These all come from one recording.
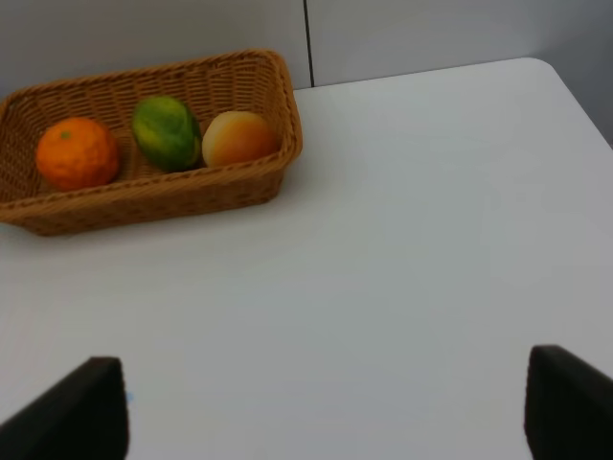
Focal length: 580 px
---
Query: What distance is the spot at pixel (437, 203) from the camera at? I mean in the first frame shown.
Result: ~536mm.
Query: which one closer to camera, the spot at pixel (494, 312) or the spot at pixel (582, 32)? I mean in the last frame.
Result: The spot at pixel (494, 312).
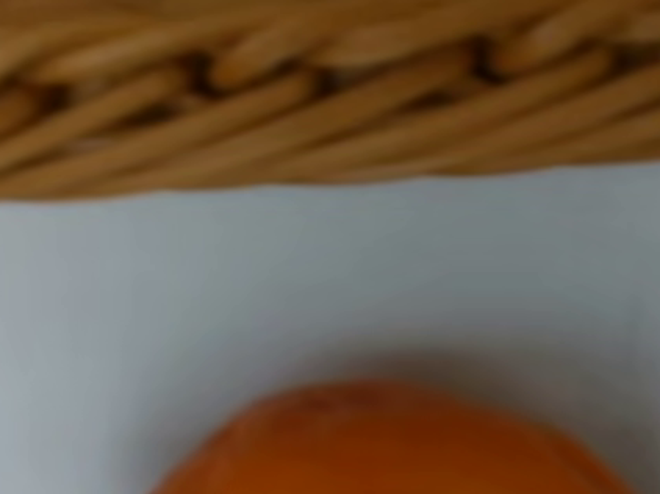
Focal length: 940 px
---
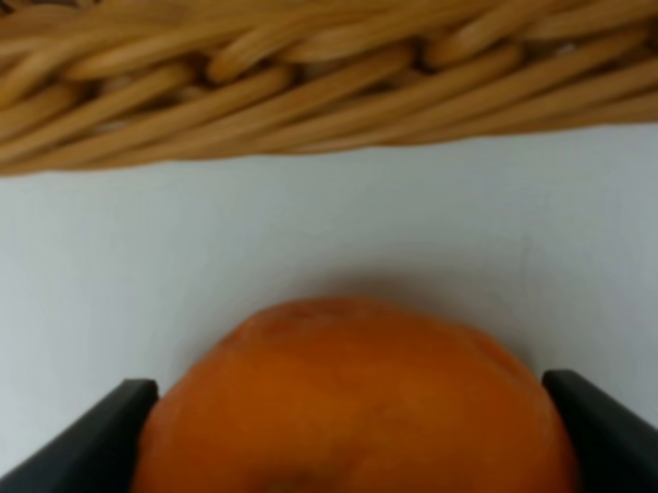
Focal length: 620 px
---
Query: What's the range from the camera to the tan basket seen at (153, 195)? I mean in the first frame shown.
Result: ~495mm.
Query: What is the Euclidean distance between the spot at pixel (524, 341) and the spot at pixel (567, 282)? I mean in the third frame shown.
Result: ~16mm.
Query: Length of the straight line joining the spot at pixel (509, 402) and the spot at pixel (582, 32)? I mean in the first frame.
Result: ~473mm.
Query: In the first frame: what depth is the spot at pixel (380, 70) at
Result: ~681mm.
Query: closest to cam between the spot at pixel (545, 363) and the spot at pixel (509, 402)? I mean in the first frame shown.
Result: The spot at pixel (545, 363).
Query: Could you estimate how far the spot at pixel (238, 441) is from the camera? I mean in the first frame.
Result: ~400mm.
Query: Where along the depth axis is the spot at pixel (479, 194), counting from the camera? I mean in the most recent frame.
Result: ~144mm.
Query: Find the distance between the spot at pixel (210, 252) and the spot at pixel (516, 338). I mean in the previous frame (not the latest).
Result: ~54mm.
